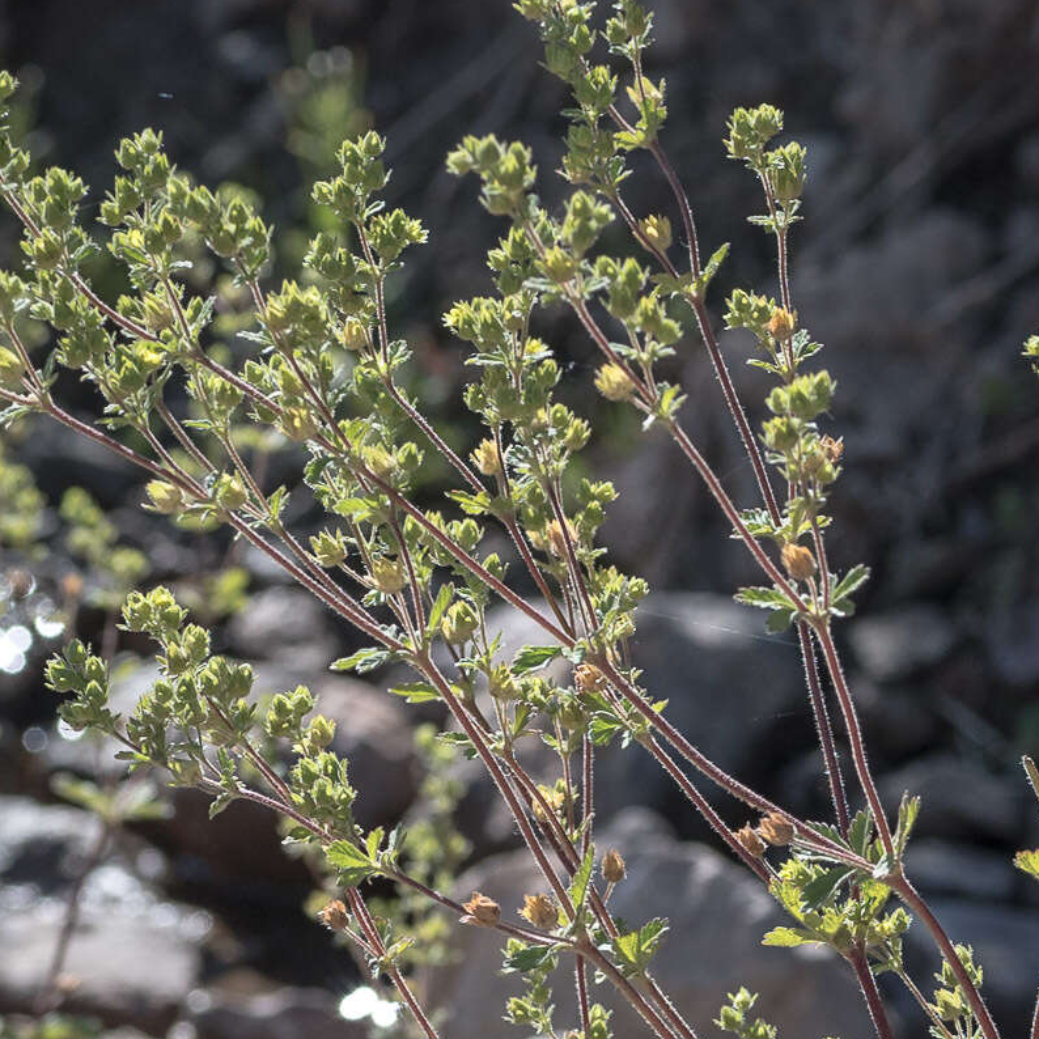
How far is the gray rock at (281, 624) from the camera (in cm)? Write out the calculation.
Edge pixels: (224, 634), (335, 634)
Physical span ~ 34.1 cm
Span in pixels = 335 - 224 = 111 px
Focal length ~ 1670 px
Distance from the camera = focal length * physical span / span in pixels = 1670 * 34.1 / 111 = 513.0 cm
